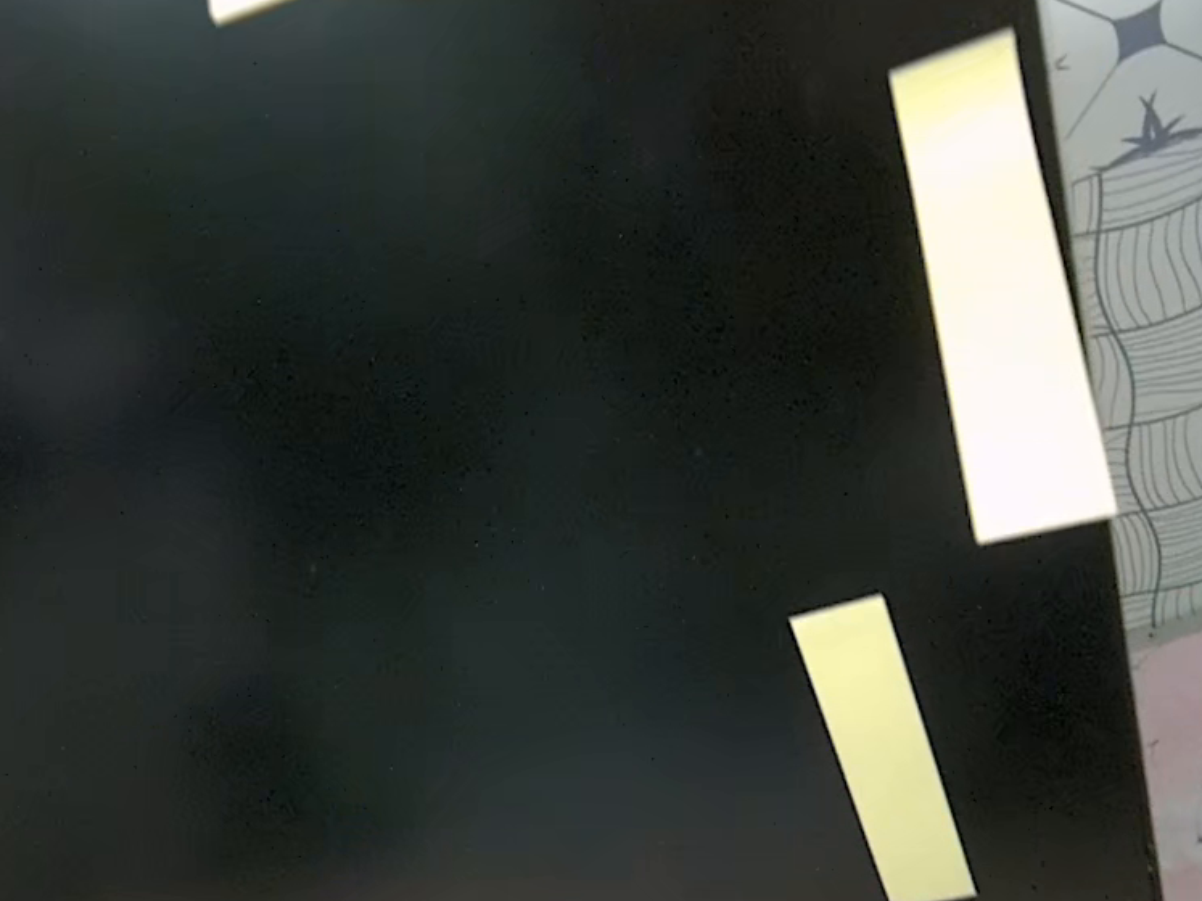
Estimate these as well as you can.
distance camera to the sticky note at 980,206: 17cm
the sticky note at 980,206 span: 7cm
